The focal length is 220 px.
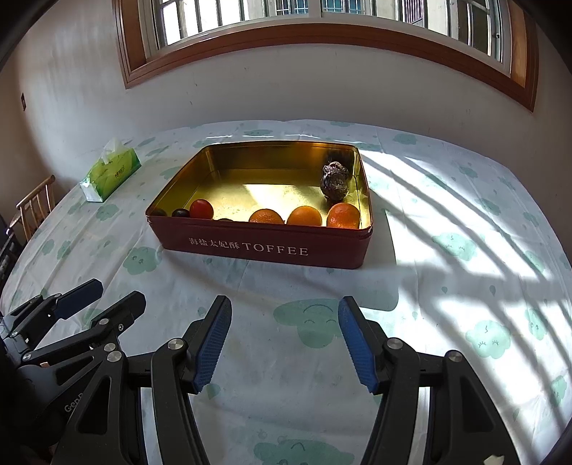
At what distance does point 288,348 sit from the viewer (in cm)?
15.6

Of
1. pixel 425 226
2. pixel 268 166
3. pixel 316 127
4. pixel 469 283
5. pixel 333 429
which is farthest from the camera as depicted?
pixel 316 127

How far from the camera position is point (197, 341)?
74 millimetres

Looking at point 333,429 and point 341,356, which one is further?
point 341,356

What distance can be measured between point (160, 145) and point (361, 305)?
615 millimetres

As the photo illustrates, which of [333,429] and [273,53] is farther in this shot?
[273,53]

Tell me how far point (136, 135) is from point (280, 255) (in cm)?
100.8

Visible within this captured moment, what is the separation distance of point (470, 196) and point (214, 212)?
413mm

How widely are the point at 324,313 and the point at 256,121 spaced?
1.687 feet

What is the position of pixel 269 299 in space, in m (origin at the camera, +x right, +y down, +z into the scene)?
(-0.015, 0.059, 0.188)

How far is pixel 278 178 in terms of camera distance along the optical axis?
321mm

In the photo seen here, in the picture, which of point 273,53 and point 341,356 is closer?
point 341,356

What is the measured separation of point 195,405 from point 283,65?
739 mm

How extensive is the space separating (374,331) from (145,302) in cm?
15.5

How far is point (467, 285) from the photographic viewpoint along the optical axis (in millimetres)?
174

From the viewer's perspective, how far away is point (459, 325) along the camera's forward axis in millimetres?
146

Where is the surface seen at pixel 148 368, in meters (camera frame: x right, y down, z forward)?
(-0.051, 0.050, 0.059)

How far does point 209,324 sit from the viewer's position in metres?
0.085

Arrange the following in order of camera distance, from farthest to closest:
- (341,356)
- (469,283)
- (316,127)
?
(316,127)
(469,283)
(341,356)

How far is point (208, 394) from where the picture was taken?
12.8 centimetres

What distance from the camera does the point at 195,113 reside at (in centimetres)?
67.5

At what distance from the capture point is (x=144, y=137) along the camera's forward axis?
61.0 cm

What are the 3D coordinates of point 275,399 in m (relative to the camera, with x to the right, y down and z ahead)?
(-0.008, 0.119, 0.127)
